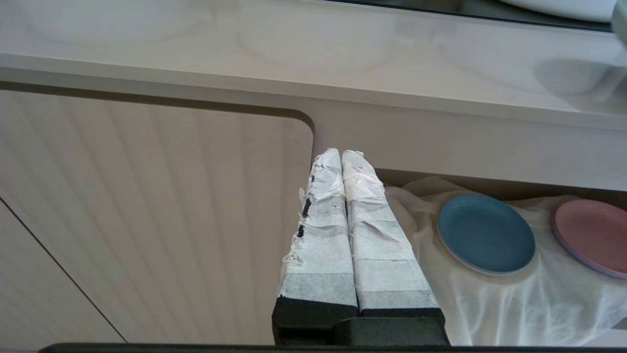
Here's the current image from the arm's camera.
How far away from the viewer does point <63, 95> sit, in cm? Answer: Roughly 29.7 centimetres.
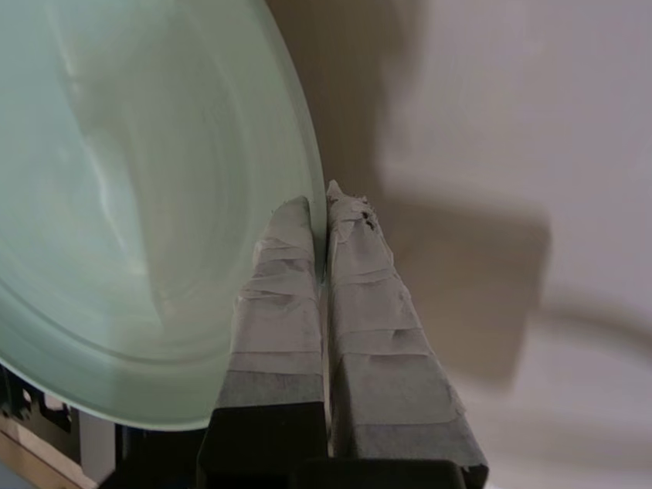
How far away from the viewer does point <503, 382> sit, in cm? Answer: Roughly 19.5 centimetres.
